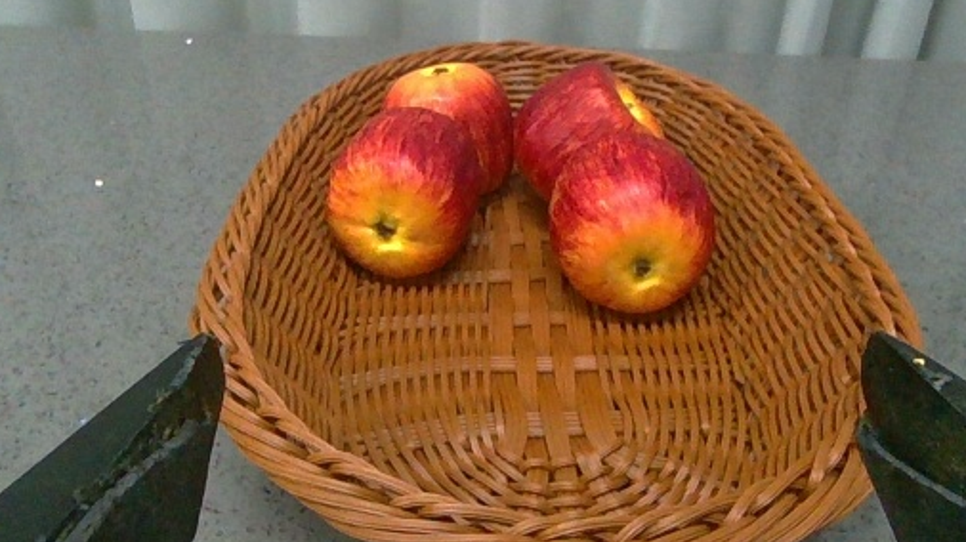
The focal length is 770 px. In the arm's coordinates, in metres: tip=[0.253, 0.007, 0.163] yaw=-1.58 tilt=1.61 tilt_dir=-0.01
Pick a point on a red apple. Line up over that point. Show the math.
Red apple: pixel (405, 176)
Where the gripper would land: below the picture
Error right in the picture ~ -0.030 m
Error up in the picture ~ 0.190 m
Picture right, in the arm's axes = (cos(yaw), sin(yaw)) = (cos(-1.58), sin(-1.58)) = (-0.009, -1.000)
Picture up, in the arm's axes = (-sin(yaw), cos(yaw)) = (1.000, -0.009)
Move = error right * picture right + error up * picture up = -0.030 * (-0.009, -1.000) + 0.190 * (1.000, -0.009) = (0.190, 0.028) m
Target = tip + move = (0.253, 0.007) + (0.190, 0.028) = (0.443, 0.035) m
Distance to move = sqrt(0.190**2 + 0.028**2) = 0.192 m
Lined up to begin with (within 0.02 m)? 0.192 >= 0.02, so no
